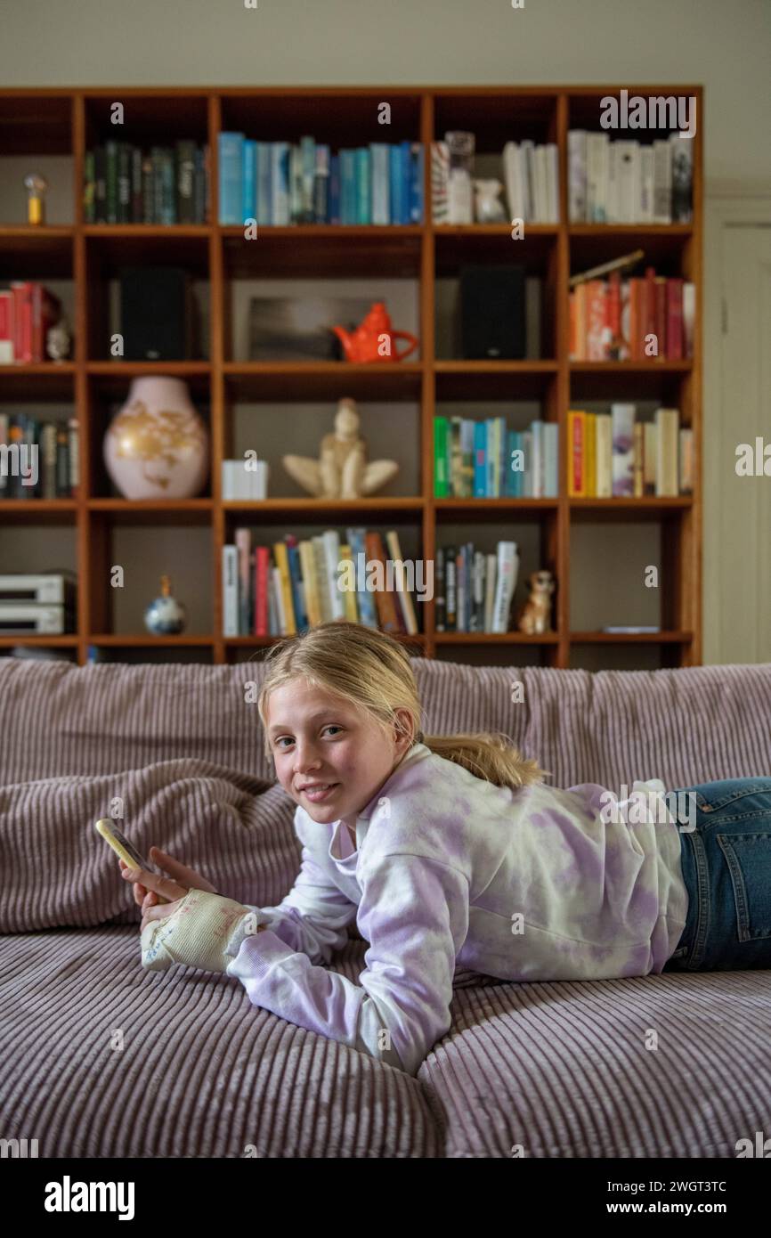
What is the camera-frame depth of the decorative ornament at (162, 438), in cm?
270.7
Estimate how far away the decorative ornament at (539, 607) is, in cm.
271.7
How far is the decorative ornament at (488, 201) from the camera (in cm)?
267.4
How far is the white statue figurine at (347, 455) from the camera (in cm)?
276.6
